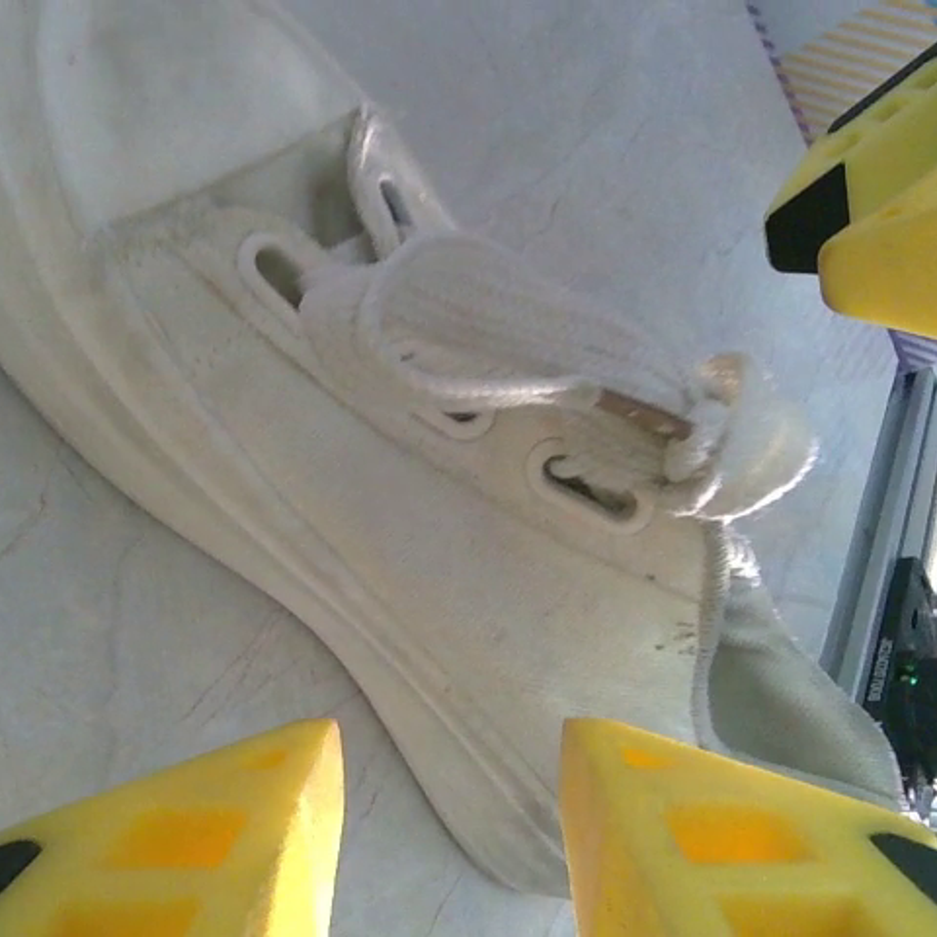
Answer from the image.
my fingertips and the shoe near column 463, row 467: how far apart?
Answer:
Approximately 61 mm.
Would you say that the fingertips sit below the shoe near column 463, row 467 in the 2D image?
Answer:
Yes.
